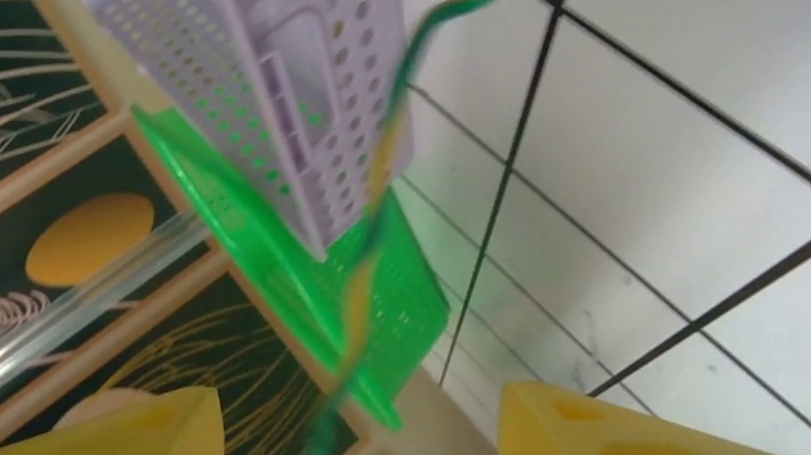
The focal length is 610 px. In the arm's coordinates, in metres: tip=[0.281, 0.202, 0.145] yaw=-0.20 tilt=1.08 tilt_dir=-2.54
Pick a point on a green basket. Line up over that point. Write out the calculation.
Green basket: pixel (301, 285)
Spot straight below the gripper: right of the picture
Gap right in the picture ~ -0.093 m
Gap up in the picture ~ -0.256 m
Picture right, in the arm's axes = (cos(yaw), sin(yaw)) = (cos(-0.20), sin(-0.20)) = (0.980, -0.199)
Picture up, in the arm's axes = (-sin(yaw), cos(yaw)) = (0.199, 0.980)
Move = gap right * picture right + gap up * picture up = -0.093 * (0.980, -0.199) + (-0.256) * (0.199, 0.980) = (-0.142, -0.232) m
New position = tip + move = (0.281, 0.202) + (-0.142, -0.232) = (0.139, -0.030) m
Distance to move = sqrt((-0.142)**2 + (-0.232)**2) = 0.272 m
Lined up before moving (within 0.02 m)? 0.272 >= 0.02, so no
